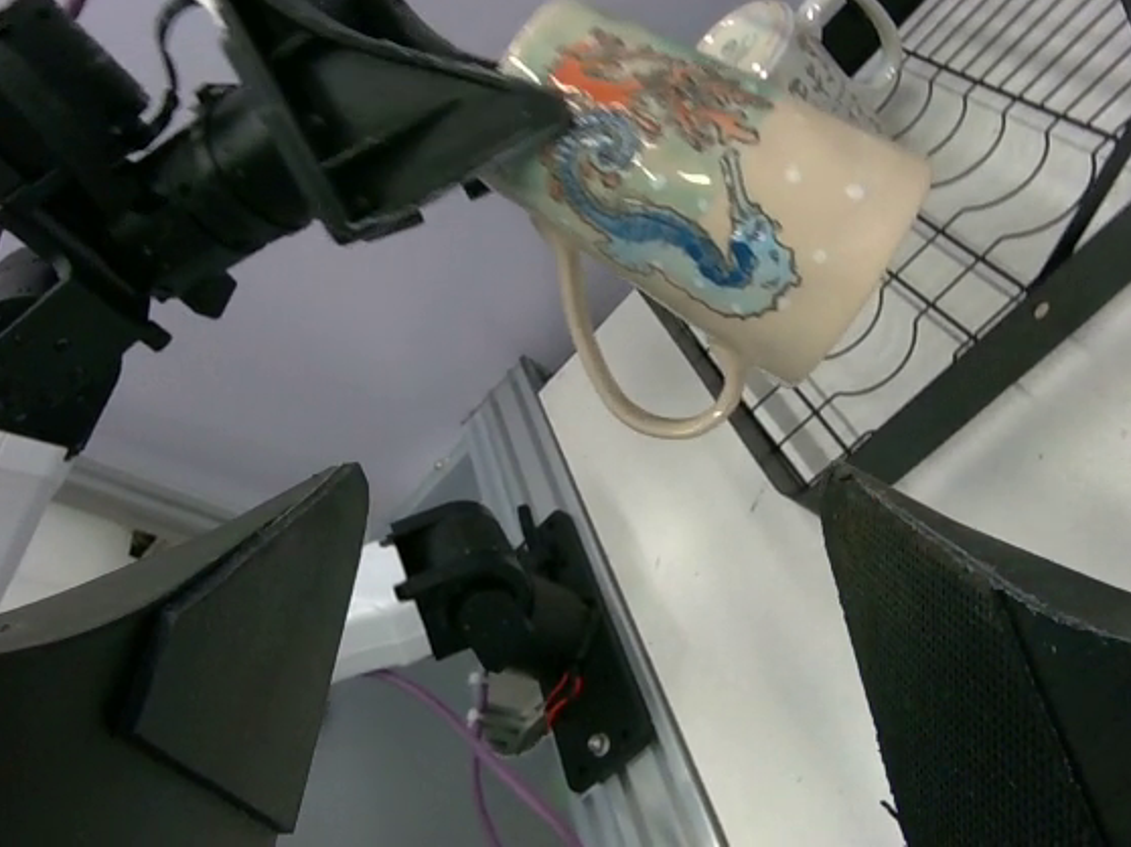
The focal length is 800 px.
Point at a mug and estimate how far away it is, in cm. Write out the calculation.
Pixel: (757, 213)
Edges: (509, 160), (846, 325)
Span in the image = √((846 − 509)² + (325 − 160)²) = 375 px
Actual span ≈ 12.5 cm
Depth = focal length × actual span ÷ span in the image = 800 × 12.5 ÷ 375 = 26.7 cm
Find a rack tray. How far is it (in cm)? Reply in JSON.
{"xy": [1032, 96], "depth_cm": 47.7}
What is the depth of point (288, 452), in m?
0.753
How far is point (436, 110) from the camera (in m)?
0.256
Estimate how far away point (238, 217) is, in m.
0.309
